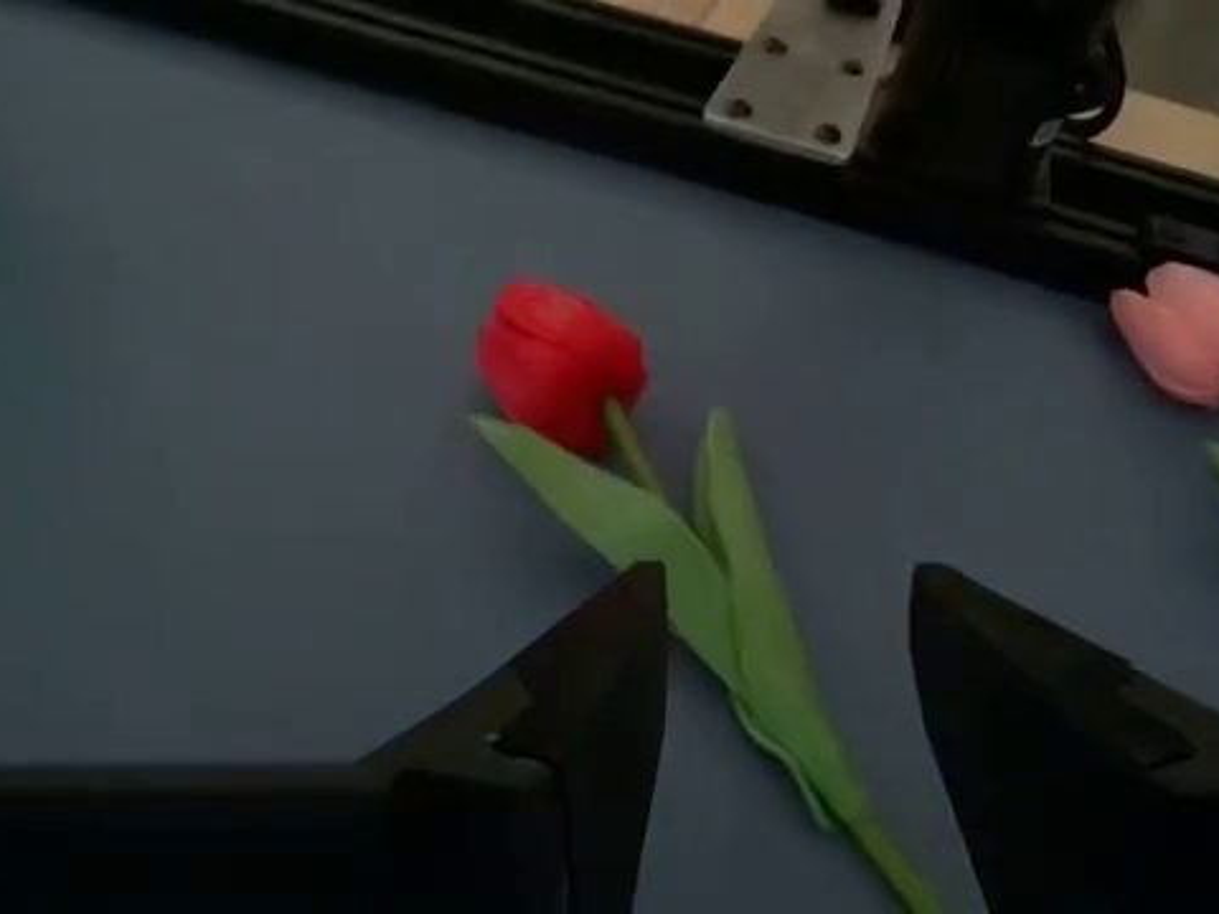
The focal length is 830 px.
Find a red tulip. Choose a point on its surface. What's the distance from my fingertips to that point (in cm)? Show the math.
Where the fingertips would meet: at (800, 609), depth ≈ 11.0 cm
Red tulip: at (562, 359), depth ≈ 17.9 cm
Forward = object depth - fingertip depth = 17.9 - 11.0 = 6.9 cm
Right of the fingertips ≈ -4.5 cm
Down from the fingertips ≈ -4.2 cm
Straight-line distance = sqrt(forward^2 + right^2 + down^2) = sqrt(6.9^2 + (-4.5)^2 + (-4.2)^2) = 9.2 cm
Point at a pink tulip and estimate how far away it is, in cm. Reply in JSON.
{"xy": [1199, 333], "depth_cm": 22.9}
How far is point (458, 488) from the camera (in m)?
0.185
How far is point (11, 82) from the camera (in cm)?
25.6
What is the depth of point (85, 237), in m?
0.218
